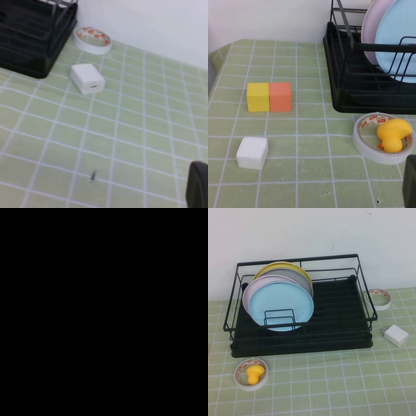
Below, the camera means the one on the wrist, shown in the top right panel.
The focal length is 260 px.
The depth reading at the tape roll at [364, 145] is 38.8 centimetres.
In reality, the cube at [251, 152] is 3.9 centimetres wide.
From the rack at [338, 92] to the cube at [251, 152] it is 18.6 centimetres.
